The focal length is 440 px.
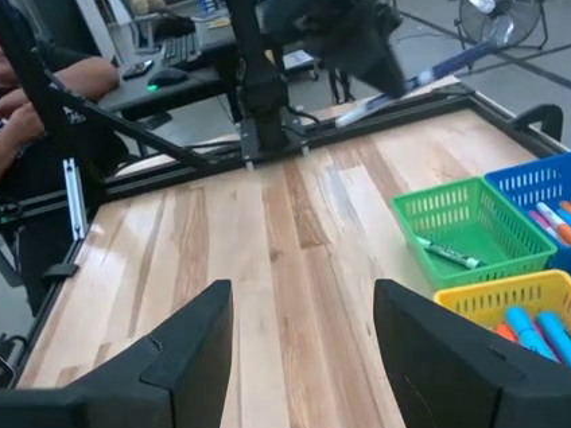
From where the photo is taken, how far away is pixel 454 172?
25.65 inches

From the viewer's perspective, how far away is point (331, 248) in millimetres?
569

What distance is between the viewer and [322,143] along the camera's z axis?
32.30 inches

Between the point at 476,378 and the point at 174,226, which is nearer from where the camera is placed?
the point at 476,378

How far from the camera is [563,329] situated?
0.373m

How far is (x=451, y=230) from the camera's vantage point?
543 mm

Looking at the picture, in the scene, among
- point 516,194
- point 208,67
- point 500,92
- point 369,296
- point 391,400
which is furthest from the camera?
point 500,92

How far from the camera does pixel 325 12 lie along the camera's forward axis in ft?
1.091

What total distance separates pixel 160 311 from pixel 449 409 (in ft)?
1.670

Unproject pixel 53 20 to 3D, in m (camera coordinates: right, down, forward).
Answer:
(-1.948, -1.621, 3.533)

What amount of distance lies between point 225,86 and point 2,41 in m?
0.597

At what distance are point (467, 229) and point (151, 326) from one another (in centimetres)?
40.1

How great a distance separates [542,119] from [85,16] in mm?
4235

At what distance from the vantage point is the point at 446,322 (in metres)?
0.080

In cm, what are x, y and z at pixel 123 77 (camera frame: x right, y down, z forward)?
(-51.1, -43.0, 134.2)

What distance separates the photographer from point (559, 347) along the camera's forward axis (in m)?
0.360

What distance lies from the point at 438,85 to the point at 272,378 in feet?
2.305

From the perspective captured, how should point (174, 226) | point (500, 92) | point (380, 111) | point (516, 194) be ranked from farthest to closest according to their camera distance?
point (500, 92) > point (380, 111) > point (174, 226) > point (516, 194)

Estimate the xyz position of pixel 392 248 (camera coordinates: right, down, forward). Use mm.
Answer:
(130, 42, 543)

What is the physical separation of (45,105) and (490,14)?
128.81 inches

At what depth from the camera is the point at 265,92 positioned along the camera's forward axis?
2.477 feet

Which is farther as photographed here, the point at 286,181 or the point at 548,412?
the point at 286,181

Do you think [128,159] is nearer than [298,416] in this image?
No
